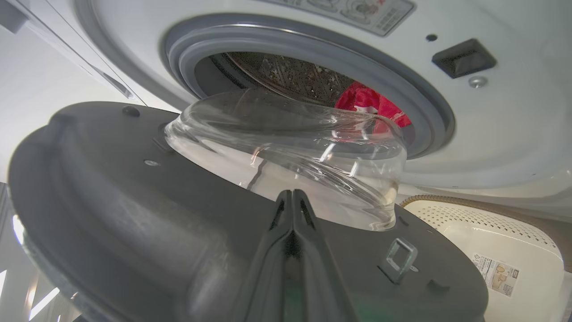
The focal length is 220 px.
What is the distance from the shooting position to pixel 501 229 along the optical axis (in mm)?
431

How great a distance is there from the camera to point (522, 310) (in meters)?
0.380

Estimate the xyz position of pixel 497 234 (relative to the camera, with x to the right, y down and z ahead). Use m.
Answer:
(0.436, 0.110, 0.437)

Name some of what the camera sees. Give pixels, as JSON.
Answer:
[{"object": "metal latch hook", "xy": [399, 256]}]

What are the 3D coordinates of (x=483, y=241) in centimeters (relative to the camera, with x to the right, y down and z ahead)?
(40.7, 12.5, 44.0)

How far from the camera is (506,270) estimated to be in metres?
0.423

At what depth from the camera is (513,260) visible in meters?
0.418

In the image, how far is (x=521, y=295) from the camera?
0.388 metres

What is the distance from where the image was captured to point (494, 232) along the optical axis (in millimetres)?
436

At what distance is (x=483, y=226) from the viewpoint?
43.2cm

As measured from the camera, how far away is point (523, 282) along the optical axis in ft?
1.290
